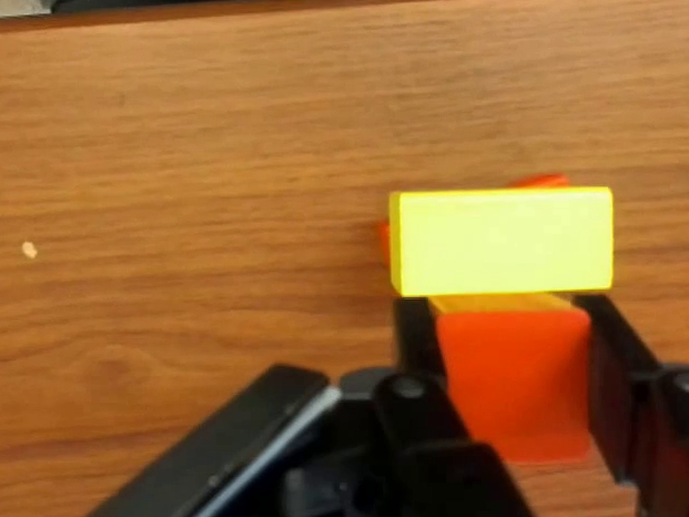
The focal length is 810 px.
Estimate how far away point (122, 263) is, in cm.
28.1
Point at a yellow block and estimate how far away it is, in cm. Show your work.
Pixel: (504, 242)
Endpoints: (390, 245), (613, 238)
Size in pixels = sqrt((613 - 390)^2 + (245 - 238)^2) = 223 px
Actual size ≈ 5.1 cm
Distance from the camera = focal length * actual size / size in pixels = 810 * 5.1 / 223 = 18.5 cm
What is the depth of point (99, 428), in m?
0.28
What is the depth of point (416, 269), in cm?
18.5
